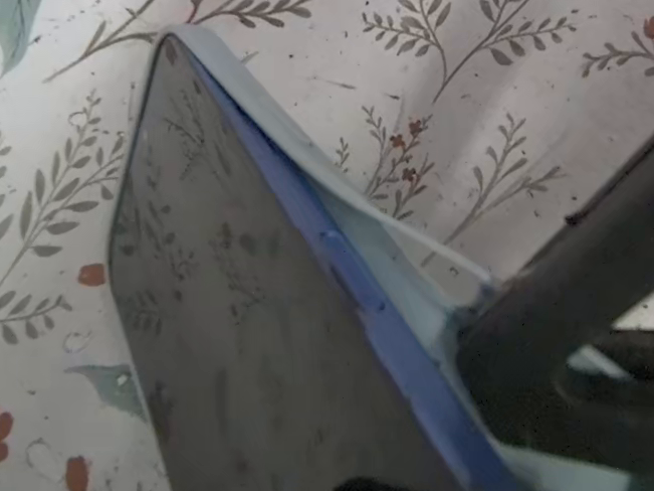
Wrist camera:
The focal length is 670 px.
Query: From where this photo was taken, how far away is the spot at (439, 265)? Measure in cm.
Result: That's 11.4 centimetres.
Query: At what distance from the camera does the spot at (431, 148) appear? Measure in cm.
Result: 18.8 centimetres or so.
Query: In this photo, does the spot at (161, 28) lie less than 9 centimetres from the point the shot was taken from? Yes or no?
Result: no
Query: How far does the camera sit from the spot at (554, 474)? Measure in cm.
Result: 10.4 centimetres from the camera.
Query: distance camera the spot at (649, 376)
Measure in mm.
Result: The spot at (649, 376) sits about 93 millimetres away.
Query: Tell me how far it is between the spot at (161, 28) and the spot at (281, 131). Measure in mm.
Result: It's about 110 millimetres.
